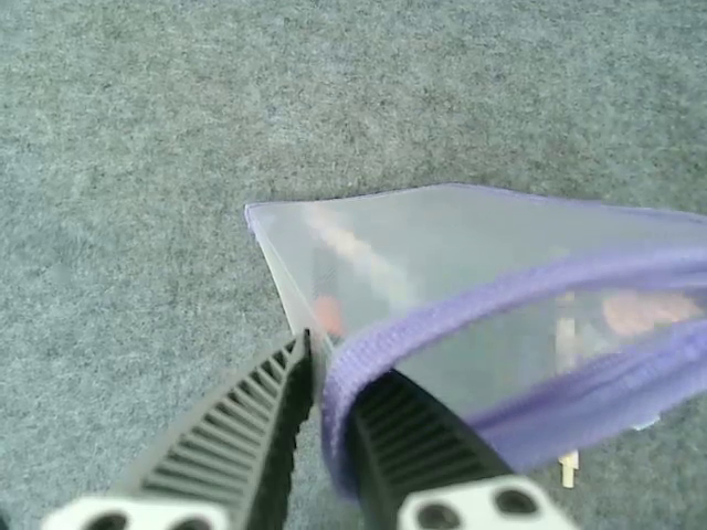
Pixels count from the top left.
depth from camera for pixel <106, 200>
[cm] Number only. 27.2
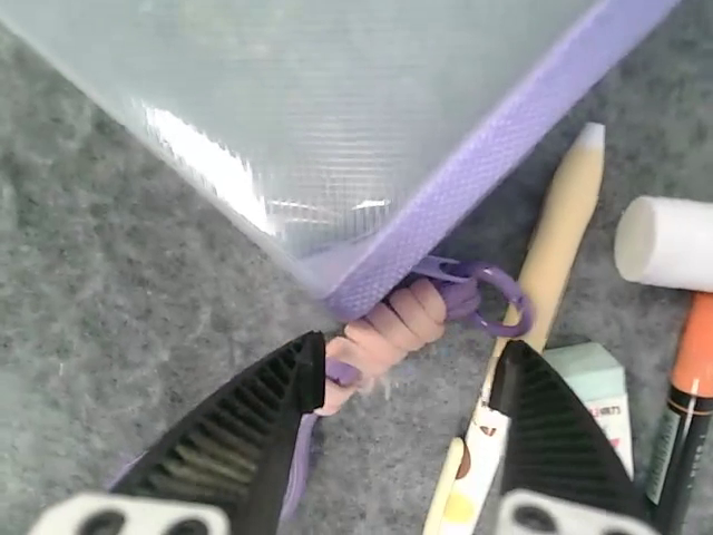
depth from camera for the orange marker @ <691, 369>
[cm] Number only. 13.0
